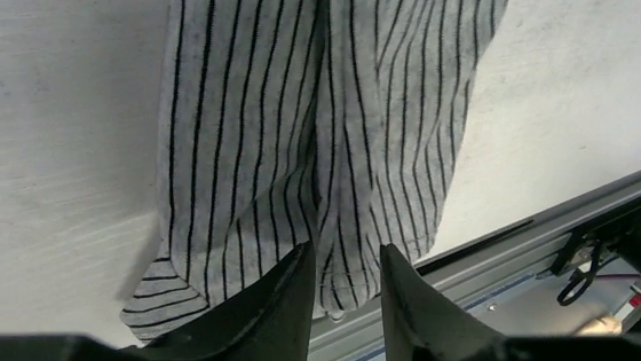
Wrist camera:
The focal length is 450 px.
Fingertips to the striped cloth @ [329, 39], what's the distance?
Distance is 2.6 in.
